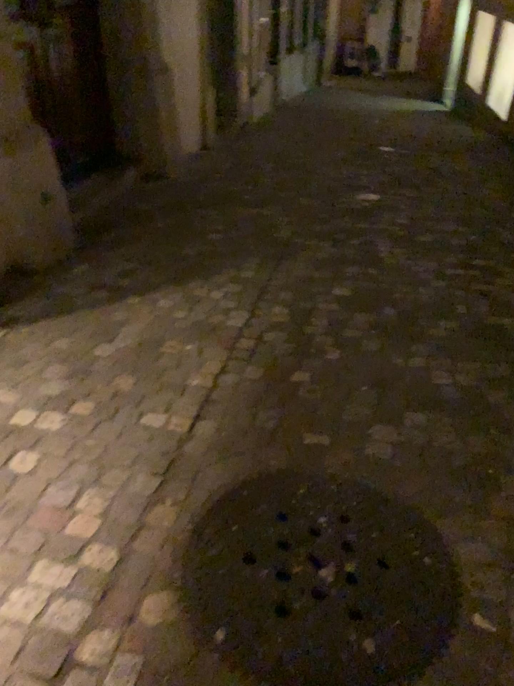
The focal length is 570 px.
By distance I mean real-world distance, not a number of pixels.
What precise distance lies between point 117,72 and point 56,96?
726mm

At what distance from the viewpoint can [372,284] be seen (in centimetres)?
313

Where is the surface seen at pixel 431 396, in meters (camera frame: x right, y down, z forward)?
(0.66, 0.23, 2.17)

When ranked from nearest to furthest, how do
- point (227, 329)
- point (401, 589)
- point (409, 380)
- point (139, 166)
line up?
point (401, 589), point (409, 380), point (227, 329), point (139, 166)

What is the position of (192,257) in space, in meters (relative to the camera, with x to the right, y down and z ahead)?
(-0.38, -0.47, 3.39)

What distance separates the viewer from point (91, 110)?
13.9 feet

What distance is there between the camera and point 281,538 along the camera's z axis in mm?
1566

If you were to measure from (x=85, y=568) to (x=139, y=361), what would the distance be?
39.9 inches

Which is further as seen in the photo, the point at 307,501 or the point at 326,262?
the point at 326,262

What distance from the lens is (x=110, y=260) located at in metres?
3.30

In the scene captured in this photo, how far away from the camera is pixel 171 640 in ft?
4.27

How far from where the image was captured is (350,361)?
2379mm

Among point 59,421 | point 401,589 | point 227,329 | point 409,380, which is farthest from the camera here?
point 227,329

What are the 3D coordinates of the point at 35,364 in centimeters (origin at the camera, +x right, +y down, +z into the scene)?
(-89, 12, 229)

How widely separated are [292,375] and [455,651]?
3.92 feet

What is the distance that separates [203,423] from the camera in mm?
2023

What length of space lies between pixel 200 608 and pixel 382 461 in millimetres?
768

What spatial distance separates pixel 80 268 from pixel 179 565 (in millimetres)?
2088

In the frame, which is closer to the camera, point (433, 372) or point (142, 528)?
point (142, 528)

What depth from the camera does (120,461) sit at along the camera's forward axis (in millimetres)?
1824

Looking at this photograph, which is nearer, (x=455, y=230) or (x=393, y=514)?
(x=393, y=514)

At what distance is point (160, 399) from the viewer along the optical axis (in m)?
2.13

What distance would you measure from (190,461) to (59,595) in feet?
1.87
